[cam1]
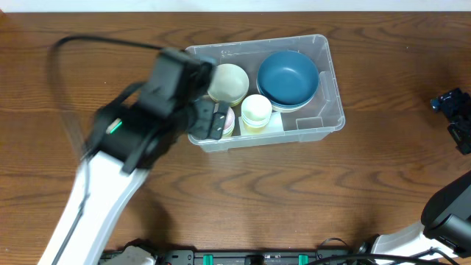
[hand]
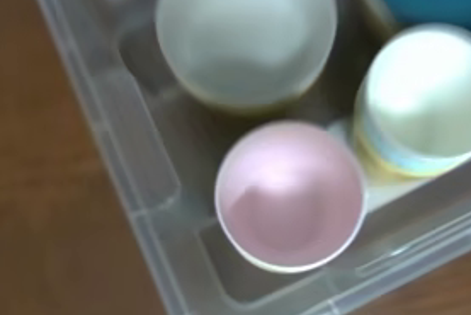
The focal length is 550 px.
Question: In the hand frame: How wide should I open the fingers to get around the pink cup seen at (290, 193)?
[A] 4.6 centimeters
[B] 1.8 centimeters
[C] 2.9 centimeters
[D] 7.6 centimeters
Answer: D

